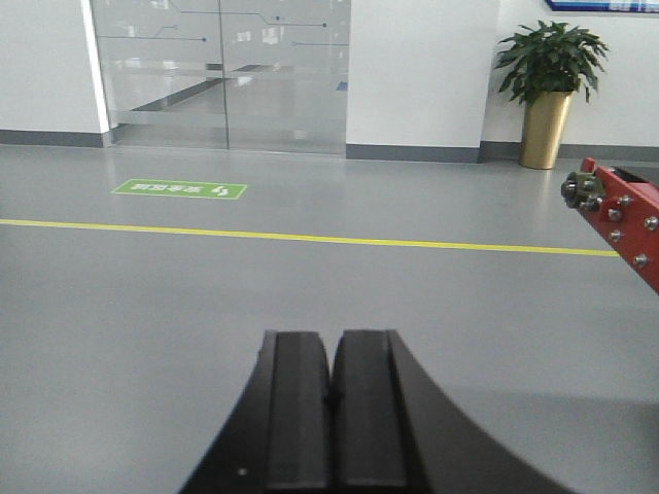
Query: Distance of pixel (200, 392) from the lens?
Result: Approx. 1.40 meters.
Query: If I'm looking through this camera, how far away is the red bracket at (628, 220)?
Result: Approx. 0.77 meters.
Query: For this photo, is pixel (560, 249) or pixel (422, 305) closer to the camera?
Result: Pixel (422, 305).
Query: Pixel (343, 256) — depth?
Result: Approx. 2.18 meters.
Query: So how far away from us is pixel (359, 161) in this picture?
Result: Approx. 3.58 meters.
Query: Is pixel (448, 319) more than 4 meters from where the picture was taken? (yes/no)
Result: No.
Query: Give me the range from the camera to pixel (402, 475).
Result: Approx. 0.09 meters.
